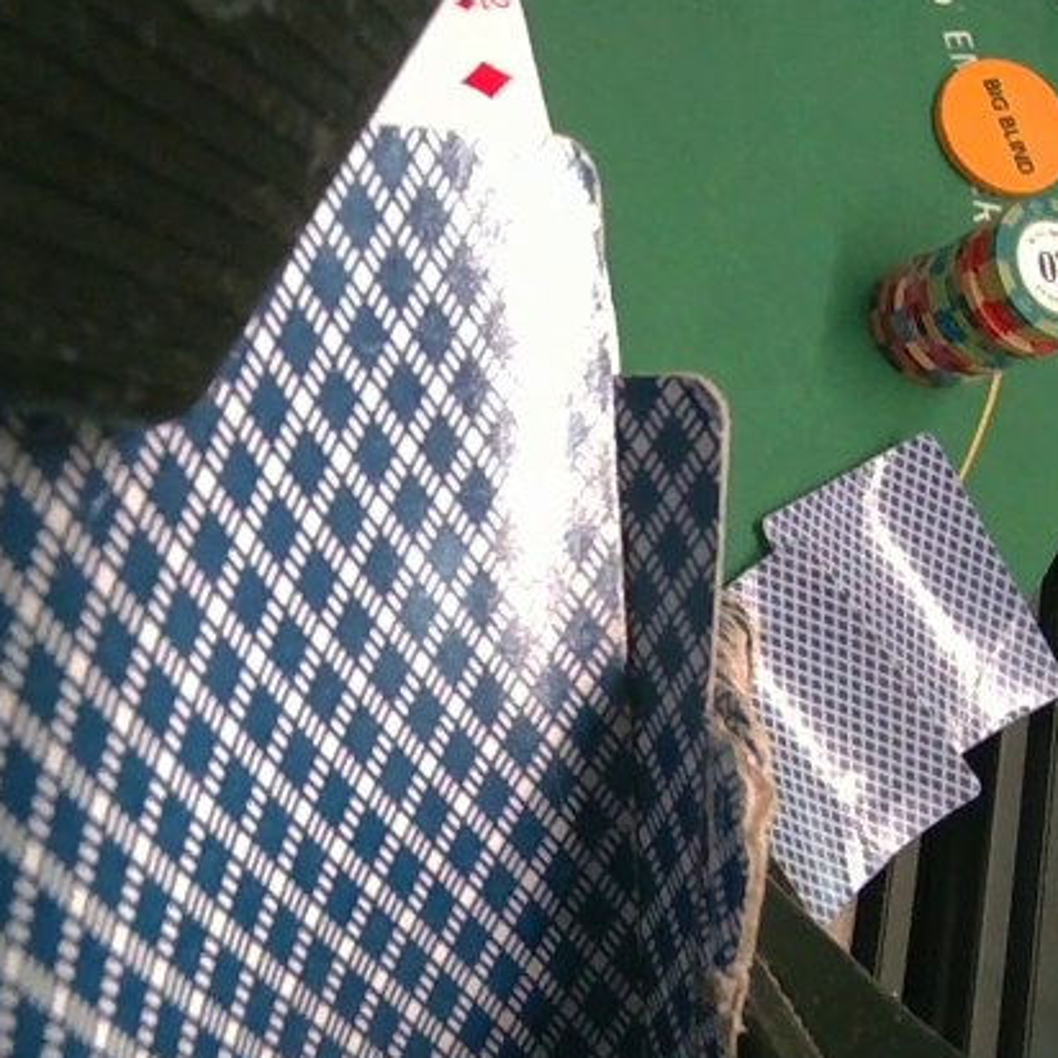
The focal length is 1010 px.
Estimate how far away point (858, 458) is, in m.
0.29
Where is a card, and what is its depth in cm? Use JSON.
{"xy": [471, 80], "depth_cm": 28.8}
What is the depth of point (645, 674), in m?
0.06
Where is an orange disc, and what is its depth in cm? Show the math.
Location: (1000, 119)
Endpoints: (951, 75), (1056, 181)
Size in pixels = √((1056 - 951)² + (181 - 75)²) = 149 px
Actual size ≈ 4.9 cm
Distance = focal length · actual size / size in pixels = 1010 · 4.9 / 149 = 33.2 cm
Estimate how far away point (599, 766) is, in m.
0.06
